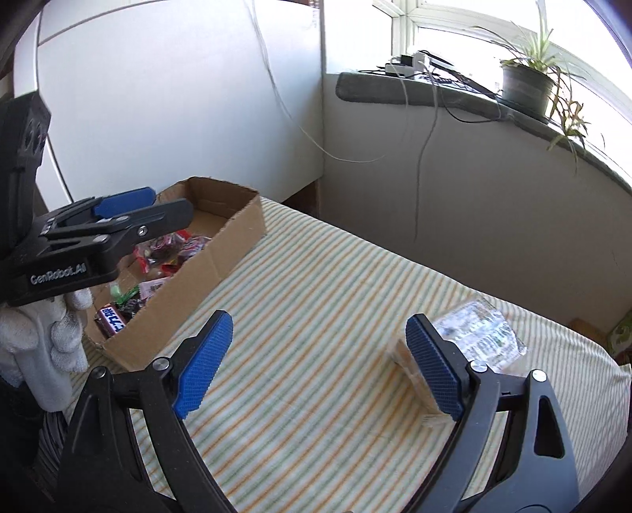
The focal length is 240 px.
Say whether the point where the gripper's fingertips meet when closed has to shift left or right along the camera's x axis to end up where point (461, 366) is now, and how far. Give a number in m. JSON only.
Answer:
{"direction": "right", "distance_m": 0.050}

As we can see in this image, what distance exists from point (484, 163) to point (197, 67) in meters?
0.588

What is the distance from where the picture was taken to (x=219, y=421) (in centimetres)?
15.2

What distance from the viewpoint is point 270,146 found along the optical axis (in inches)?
20.11

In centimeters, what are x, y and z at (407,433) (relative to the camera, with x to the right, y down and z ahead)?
(7.2, 14.8, 14.4)

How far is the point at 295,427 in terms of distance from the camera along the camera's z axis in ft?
0.509

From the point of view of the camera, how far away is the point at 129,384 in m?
0.055

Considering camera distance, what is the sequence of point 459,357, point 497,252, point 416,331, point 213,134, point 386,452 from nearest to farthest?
point 459,357 → point 416,331 → point 386,452 → point 213,134 → point 497,252

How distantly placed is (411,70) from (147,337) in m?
0.716

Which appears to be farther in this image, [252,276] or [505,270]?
[505,270]

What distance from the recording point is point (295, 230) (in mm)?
328

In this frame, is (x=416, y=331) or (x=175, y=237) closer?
(x=416, y=331)

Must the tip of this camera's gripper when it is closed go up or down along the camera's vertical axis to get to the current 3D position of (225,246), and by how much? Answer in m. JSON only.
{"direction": "up", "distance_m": 0.040}

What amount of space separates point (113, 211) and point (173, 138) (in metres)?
0.235

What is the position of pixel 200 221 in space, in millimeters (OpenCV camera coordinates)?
(-182, -44, 347)

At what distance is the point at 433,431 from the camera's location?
0.141 metres

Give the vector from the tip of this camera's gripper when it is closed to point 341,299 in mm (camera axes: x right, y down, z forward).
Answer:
(23, 15, 117)

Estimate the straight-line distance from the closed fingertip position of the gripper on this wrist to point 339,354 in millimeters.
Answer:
95

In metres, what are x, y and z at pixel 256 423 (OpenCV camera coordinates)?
(-0.049, 0.140, 0.155)

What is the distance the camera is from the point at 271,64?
0.394 metres

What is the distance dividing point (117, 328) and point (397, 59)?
0.776 metres

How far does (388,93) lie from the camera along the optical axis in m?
0.462

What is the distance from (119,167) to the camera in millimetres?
257

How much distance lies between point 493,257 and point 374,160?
0.405m

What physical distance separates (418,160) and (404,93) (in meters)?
0.163

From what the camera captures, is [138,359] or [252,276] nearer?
[138,359]

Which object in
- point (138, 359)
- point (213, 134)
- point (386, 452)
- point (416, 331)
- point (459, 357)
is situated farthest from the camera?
point (213, 134)
